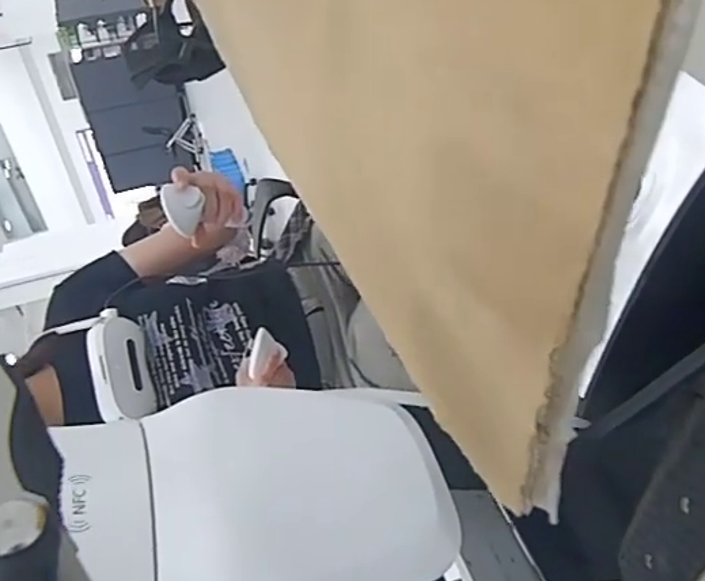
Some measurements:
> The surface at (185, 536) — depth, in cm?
36.1 cm
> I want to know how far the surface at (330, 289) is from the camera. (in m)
1.003 m
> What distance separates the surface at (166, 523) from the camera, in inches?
14.3 in
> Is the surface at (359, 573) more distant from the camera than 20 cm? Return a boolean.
True
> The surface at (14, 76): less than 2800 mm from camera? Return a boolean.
False
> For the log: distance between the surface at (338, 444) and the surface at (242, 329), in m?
0.599 m
